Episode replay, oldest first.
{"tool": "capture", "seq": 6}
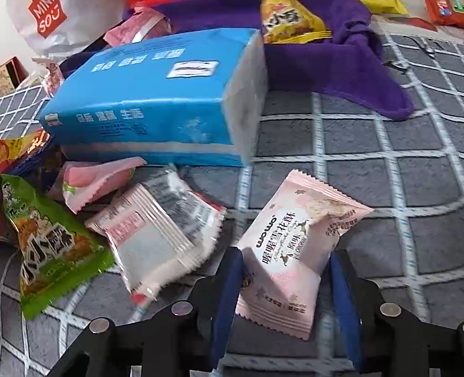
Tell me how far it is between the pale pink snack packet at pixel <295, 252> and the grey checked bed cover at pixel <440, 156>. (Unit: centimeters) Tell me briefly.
Approximately 11.4 cm.

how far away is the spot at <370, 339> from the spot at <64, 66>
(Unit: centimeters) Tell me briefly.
Just about 38.3 cm.

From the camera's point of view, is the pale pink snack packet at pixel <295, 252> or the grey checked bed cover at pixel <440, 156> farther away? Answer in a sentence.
The grey checked bed cover is the more distant one.

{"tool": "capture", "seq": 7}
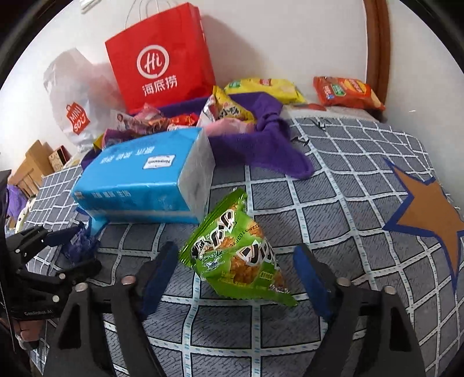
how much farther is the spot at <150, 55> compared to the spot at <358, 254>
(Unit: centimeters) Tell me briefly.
Depth difference is 15.8 cm.

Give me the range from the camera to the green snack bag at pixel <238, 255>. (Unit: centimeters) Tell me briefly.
It's 8.9 cm away.

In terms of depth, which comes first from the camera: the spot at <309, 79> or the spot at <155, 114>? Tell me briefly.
Looks like the spot at <155, 114>.

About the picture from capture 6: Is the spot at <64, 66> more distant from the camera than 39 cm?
no

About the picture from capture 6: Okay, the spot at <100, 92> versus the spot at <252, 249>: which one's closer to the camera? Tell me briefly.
The spot at <252, 249> sits closer.

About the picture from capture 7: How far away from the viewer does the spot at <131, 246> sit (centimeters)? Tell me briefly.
Roughly 14.7 cm from the viewpoint.

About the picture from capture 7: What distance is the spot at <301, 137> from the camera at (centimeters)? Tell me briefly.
About 22.7 cm from the camera.

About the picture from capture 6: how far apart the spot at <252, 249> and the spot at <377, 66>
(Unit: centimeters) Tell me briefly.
It's about 15.1 cm.

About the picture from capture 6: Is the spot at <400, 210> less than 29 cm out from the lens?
yes

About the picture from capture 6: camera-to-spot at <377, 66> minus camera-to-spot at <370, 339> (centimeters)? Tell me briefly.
10.2 cm more distance.

